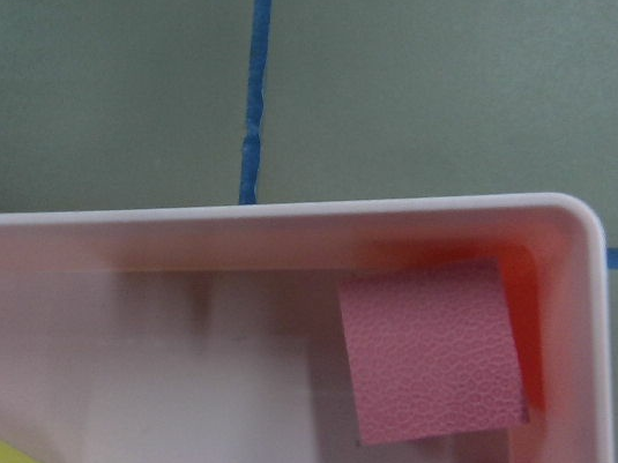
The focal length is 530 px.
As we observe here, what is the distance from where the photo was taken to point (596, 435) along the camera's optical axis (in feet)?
0.49

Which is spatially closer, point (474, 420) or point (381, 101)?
point (474, 420)

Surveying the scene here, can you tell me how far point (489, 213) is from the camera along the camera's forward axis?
168 millimetres

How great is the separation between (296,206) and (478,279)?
0.249ft

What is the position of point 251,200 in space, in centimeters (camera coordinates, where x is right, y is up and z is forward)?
(-3.1, 1.7, 28.7)

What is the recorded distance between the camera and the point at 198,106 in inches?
11.89

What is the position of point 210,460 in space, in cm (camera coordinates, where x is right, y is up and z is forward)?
(-4.9, -11.4, 26.5)

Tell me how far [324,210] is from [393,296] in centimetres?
5.1

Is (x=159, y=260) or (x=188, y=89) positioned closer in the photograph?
(x=159, y=260)

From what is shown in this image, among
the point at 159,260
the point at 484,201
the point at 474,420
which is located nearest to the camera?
the point at 484,201

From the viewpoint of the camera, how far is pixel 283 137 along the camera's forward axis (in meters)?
0.29

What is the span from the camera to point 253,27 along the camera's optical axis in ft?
1.00

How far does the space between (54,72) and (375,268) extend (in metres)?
0.23

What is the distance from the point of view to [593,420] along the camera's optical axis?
15.1 centimetres

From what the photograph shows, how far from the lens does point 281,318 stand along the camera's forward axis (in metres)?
0.27

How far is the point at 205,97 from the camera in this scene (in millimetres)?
302

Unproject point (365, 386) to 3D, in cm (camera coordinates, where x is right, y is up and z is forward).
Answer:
(2.1, -5.8, 19.9)

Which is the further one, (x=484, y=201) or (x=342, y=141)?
(x=342, y=141)

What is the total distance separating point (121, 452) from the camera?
274 millimetres

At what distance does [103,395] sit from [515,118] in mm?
257

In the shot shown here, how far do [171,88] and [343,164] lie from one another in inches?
4.33

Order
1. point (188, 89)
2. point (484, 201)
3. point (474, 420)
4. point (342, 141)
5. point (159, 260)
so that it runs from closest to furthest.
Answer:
point (484, 201) < point (474, 420) < point (159, 260) < point (342, 141) < point (188, 89)

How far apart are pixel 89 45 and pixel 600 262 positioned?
29.8 cm
